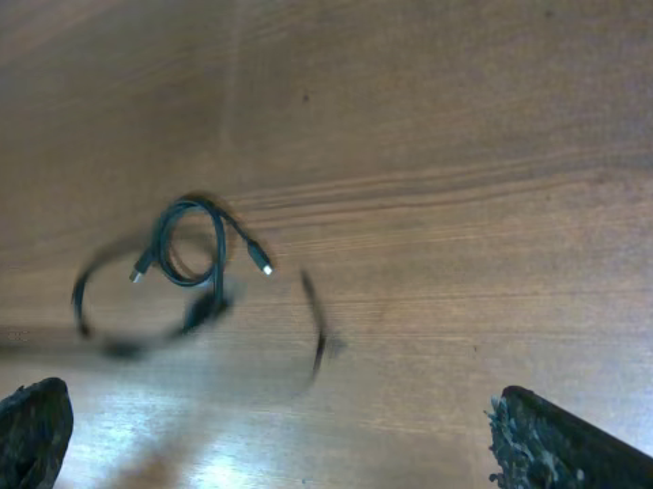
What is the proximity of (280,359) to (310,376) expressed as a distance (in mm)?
32

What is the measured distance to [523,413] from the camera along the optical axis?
8.8 centimetres

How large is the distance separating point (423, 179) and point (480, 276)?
8.5cm

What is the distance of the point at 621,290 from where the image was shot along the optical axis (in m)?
0.308

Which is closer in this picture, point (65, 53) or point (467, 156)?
point (467, 156)

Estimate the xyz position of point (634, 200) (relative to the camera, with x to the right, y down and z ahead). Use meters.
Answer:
(0.199, -0.029, 0.303)

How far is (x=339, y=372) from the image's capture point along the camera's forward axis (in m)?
0.384

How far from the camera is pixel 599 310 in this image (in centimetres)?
31.2

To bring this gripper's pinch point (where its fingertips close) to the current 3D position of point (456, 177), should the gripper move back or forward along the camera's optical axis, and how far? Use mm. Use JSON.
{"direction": "forward", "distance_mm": 248}

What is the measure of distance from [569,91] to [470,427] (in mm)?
252

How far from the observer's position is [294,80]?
38.8 centimetres

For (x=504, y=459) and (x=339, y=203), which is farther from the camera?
(x=339, y=203)

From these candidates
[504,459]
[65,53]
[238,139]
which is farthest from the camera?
[65,53]

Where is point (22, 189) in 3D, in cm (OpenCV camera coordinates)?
(-39.3, -7.1, 53.4)

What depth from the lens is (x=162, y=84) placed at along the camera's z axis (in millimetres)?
443

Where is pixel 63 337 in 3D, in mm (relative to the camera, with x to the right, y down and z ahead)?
(-326, 115, 517)

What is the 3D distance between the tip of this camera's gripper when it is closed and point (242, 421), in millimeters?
364

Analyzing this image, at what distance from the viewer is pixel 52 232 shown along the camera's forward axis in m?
0.516

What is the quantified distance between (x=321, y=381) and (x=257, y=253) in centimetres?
12.7

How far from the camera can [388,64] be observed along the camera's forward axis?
357 mm

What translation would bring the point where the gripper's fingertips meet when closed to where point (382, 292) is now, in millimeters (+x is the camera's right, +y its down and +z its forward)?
(54, 5, 272)

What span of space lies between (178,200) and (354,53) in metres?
0.219

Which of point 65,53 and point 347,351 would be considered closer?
point 347,351

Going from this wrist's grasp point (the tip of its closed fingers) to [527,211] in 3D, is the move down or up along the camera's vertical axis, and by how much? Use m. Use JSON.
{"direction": "up", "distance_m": 0.058}

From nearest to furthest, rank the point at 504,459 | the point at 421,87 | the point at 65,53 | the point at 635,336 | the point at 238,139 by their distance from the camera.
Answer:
1. the point at 504,459
2. the point at 635,336
3. the point at 421,87
4. the point at 238,139
5. the point at 65,53

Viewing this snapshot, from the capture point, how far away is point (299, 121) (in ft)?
1.270

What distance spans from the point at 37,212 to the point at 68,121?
125 millimetres
